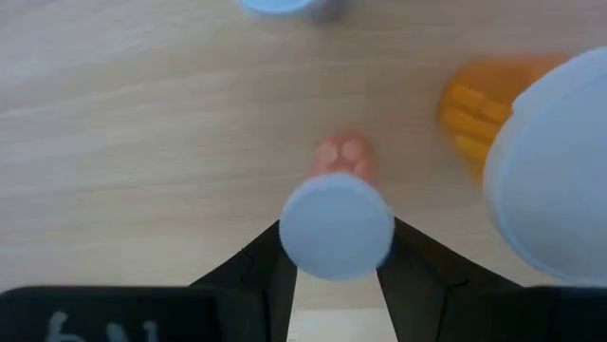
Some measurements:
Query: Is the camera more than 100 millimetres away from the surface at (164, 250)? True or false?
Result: true
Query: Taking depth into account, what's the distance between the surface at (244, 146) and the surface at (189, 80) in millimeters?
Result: 39
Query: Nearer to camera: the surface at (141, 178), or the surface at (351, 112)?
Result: surface at (351, 112)
